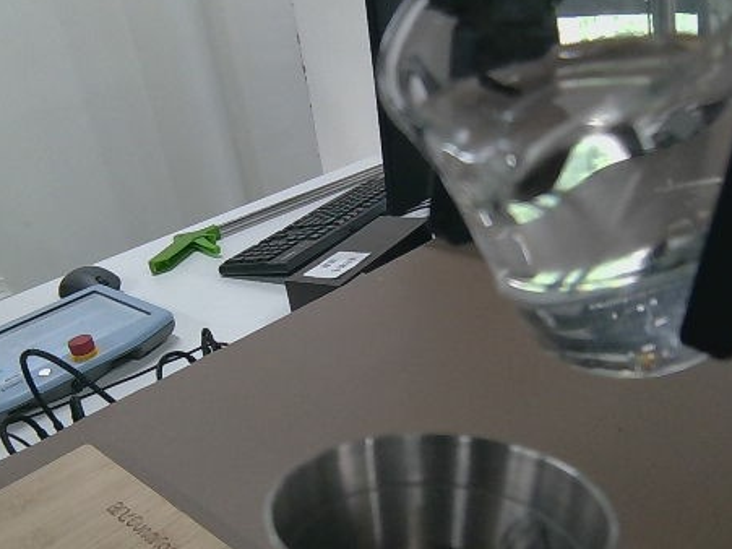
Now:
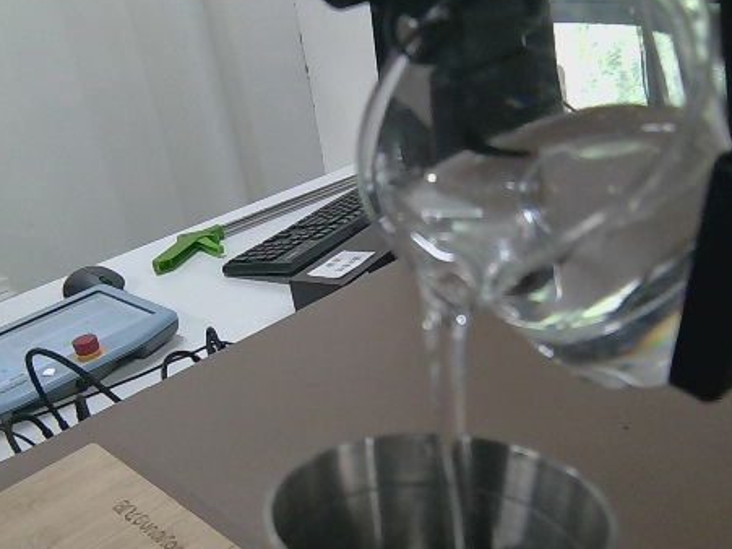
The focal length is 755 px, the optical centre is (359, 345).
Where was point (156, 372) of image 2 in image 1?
[151, 373]
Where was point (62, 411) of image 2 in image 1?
[57, 412]
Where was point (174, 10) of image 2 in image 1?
[171, 10]
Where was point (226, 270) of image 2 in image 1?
[222, 270]
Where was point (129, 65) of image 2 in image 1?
[126, 65]
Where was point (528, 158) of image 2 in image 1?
moved
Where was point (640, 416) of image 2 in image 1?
[633, 418]
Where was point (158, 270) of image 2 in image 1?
[154, 270]
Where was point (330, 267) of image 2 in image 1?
[326, 267]
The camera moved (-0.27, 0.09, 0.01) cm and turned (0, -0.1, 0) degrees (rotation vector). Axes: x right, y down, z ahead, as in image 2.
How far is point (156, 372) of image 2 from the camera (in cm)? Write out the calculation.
Match in image 1: (151, 373)
Lens distortion: small
Without the rotation = (151, 373) rotated by (0, 0.1, 0) degrees = (152, 373)
Parallax in x = 152 - 156 = -4 px, too small to triangulate
Depth ≈ 85.2 cm
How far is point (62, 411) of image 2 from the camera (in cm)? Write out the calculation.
Match in image 1: (57, 412)
Lens distortion: small
Without the rotation = (57, 412) rotated by (0, 0.1, 0) degrees = (59, 412)
Parallax in x = 59 - 62 = -3 px, too small to triangulate
Depth ≈ 81.9 cm
